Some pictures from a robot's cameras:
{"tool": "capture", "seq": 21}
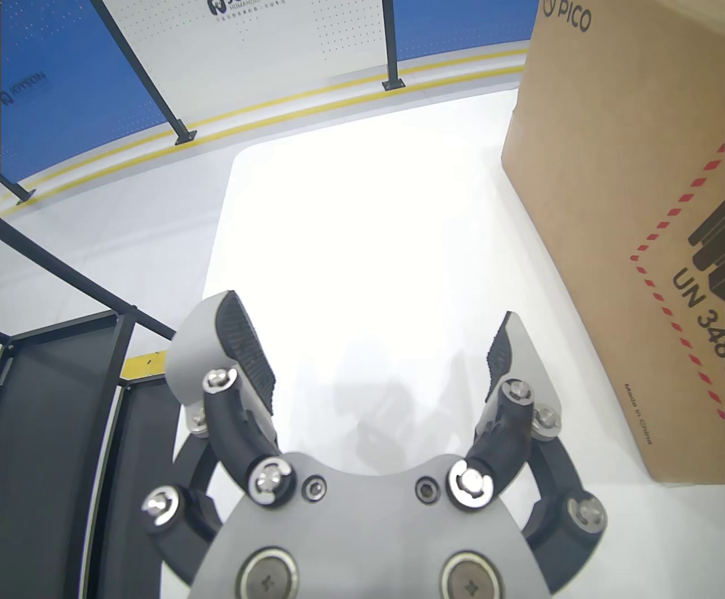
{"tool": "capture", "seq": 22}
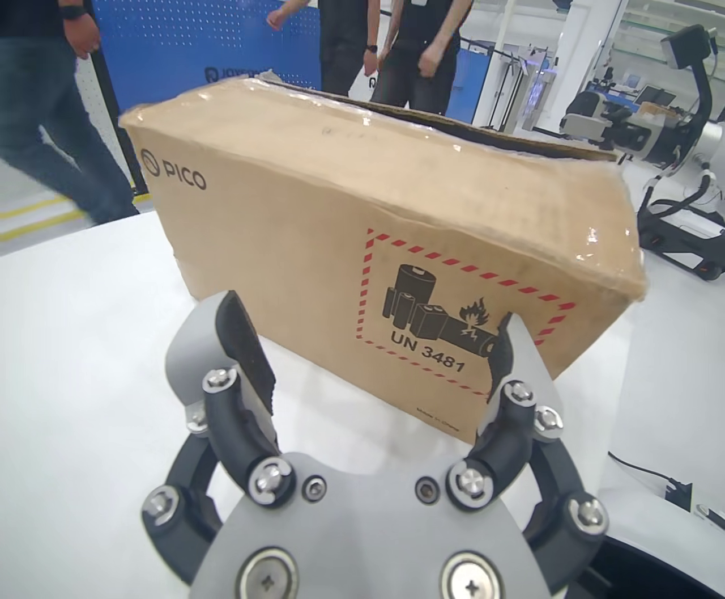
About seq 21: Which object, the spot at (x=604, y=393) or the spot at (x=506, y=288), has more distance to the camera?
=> the spot at (x=506, y=288)
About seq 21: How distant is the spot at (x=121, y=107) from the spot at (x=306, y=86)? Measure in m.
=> 1.2m
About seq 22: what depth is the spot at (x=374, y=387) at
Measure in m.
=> 0.2m
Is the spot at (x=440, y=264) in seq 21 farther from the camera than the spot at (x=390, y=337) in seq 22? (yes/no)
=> yes
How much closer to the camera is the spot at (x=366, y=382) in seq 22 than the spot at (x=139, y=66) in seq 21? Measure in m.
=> 1.2m
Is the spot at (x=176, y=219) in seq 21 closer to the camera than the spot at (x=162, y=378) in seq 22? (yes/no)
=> no
